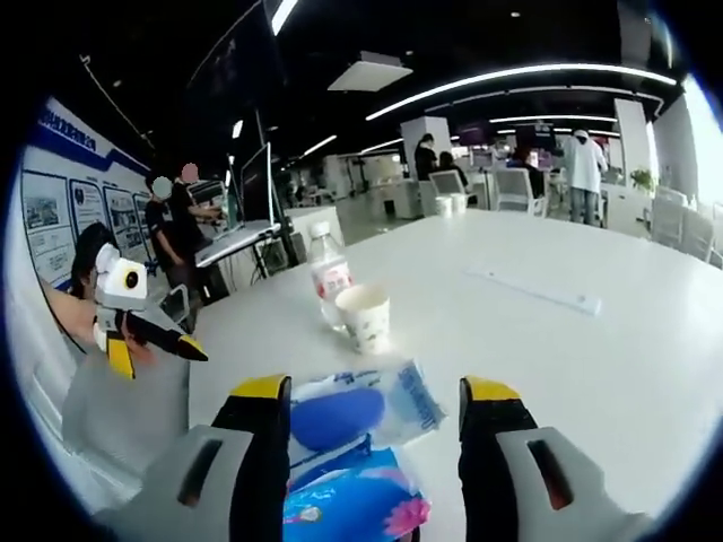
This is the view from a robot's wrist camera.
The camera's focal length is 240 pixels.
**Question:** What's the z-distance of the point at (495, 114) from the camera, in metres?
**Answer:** The depth is 3.877 m.

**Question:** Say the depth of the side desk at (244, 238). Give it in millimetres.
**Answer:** 579 mm.

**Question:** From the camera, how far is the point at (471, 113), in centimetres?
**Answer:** The camera is 421.3 cm from the point at (471, 113).

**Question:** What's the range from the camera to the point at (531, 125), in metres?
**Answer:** Around 2.174 m.

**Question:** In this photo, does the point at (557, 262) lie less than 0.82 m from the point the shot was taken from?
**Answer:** yes

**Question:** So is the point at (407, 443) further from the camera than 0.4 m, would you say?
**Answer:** no

